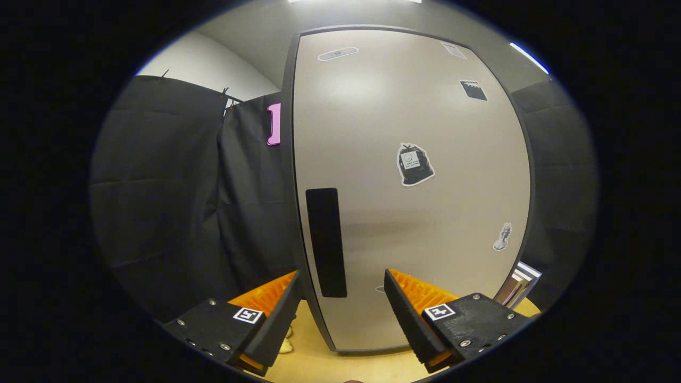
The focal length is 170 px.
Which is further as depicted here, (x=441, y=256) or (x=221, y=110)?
(x=221, y=110)

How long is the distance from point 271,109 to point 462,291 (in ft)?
4.006

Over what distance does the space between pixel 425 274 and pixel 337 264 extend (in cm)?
11.3

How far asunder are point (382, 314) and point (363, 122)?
0.285m

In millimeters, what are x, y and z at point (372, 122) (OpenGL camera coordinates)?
(28, 90, -163)

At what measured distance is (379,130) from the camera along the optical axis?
0.538ft

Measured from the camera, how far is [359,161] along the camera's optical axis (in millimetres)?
169

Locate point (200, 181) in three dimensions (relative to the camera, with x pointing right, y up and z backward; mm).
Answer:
(-794, 109, -704)

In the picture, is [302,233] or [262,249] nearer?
[302,233]

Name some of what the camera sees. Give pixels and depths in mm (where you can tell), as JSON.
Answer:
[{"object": "desk", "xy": [340, 366]}, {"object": "cabinet door", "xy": [409, 186], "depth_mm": 170}]

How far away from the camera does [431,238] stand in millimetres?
176

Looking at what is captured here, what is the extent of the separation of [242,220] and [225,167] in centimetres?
36.1

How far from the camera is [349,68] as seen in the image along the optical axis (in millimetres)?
153

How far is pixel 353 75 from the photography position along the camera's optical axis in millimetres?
155

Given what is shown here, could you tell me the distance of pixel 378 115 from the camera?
162 millimetres

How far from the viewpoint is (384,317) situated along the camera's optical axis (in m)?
0.195

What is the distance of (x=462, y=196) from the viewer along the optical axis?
0.168 metres

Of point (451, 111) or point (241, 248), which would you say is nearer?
point (451, 111)
